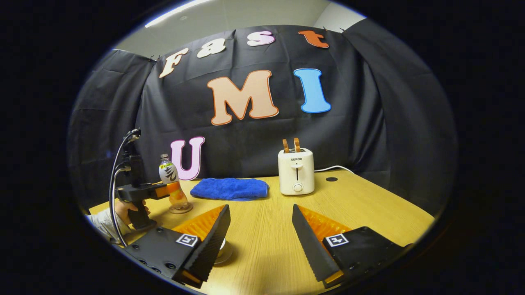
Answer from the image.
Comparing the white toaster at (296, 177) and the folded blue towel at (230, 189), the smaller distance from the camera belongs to the white toaster.
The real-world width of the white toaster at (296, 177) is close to 0.123 m.
